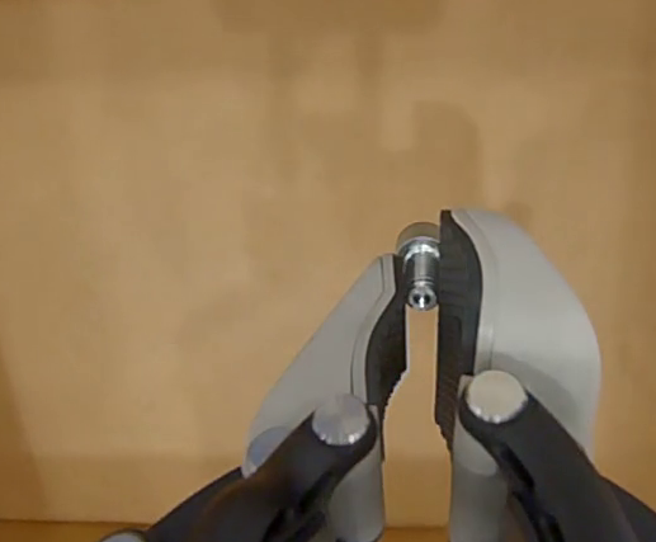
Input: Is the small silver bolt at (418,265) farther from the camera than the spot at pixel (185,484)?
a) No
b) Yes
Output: a
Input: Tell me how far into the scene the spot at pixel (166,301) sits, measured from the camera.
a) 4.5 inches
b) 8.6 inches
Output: b
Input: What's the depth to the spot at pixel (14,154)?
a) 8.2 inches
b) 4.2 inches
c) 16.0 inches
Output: a
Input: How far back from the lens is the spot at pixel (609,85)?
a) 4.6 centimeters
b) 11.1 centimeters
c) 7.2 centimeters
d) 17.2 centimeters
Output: d
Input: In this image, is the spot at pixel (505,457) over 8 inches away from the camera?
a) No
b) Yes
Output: a
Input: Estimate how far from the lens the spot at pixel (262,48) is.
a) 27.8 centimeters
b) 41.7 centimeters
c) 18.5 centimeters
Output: c
